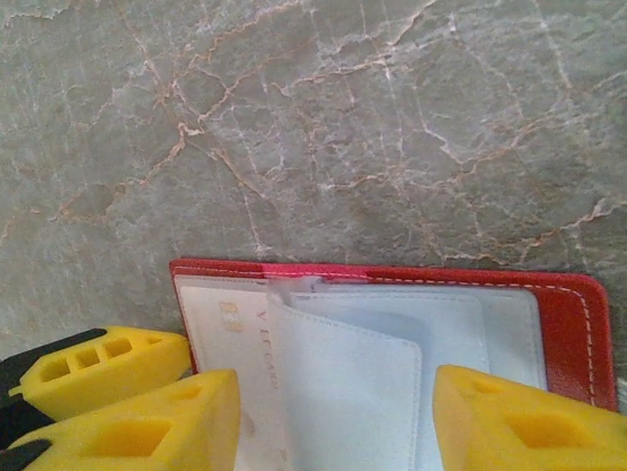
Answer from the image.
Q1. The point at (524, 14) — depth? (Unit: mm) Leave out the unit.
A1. 85

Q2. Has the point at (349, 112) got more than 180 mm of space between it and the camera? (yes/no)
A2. No.

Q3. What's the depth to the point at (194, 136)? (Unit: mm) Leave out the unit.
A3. 160

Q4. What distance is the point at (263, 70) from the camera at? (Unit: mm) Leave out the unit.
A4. 132

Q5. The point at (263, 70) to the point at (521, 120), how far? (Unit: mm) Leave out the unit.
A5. 76

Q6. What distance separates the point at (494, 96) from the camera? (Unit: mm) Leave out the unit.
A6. 93

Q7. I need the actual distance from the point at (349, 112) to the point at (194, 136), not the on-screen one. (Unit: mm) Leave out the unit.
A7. 68

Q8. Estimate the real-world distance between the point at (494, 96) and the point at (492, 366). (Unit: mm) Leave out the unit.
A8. 64

